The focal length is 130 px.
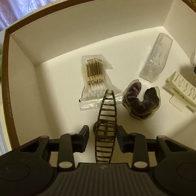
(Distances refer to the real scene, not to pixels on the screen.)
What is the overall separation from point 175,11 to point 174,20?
0.99 inches

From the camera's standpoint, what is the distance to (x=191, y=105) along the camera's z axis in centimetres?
17.8

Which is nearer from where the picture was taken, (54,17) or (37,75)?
(54,17)

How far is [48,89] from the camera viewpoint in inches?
8.94

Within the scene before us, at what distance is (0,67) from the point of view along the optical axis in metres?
0.22

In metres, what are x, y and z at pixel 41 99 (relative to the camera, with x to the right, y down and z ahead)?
(-0.101, 0.003, 0.214)

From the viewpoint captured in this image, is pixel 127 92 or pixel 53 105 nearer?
pixel 127 92

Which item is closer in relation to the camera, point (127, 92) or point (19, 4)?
point (127, 92)

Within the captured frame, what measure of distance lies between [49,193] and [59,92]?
19.8cm

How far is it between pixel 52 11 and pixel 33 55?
0.09 m

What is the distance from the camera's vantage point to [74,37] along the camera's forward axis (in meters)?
0.22

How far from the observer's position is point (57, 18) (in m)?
0.17

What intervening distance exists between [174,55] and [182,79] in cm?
9.8

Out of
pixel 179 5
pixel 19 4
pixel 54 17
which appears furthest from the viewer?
pixel 19 4

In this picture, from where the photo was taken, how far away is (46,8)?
142 millimetres

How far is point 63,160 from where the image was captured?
0.07 meters

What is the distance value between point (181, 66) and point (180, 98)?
8.9 centimetres

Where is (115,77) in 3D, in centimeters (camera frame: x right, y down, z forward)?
(3.1, -3.7, 22.9)

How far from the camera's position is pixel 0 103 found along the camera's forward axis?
22.3cm

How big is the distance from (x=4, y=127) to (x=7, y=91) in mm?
151

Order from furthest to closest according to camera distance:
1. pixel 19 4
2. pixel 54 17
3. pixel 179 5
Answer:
pixel 19 4 > pixel 179 5 > pixel 54 17

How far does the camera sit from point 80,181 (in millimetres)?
49

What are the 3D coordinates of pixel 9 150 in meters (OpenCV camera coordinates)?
(-0.177, 0.104, 0.193)
